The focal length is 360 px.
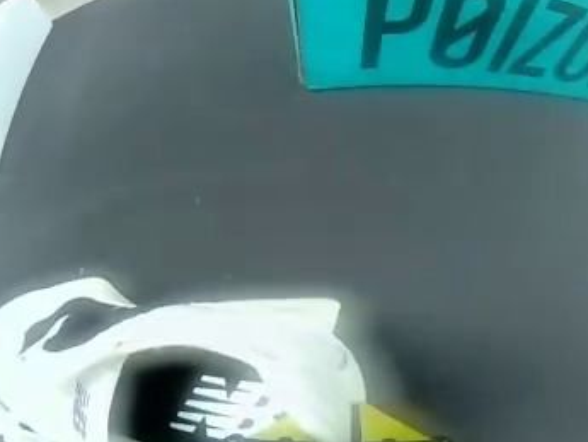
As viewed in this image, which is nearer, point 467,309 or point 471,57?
point 467,309

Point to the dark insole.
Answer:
[193, 405]

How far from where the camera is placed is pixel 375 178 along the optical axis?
0.932 feet

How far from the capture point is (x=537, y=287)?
0.242 meters

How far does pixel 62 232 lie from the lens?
30.0 centimetres

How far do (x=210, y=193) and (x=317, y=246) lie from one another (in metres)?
0.099

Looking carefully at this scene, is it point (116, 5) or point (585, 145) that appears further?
point (116, 5)

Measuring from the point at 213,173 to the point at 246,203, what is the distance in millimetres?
42

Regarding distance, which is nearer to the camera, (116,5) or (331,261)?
(331,261)

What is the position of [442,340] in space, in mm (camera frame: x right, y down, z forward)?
(108, 87, 239)

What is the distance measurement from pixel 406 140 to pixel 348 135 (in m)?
0.049

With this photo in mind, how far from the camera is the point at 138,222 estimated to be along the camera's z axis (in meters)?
0.292

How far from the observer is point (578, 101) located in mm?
297

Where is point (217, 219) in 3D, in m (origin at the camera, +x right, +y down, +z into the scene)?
(-0.061, -0.002, 0.285)

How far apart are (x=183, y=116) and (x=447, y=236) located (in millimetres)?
258

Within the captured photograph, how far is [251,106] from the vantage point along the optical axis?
0.318m

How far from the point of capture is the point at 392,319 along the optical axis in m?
0.247

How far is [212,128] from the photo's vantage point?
0.314 metres
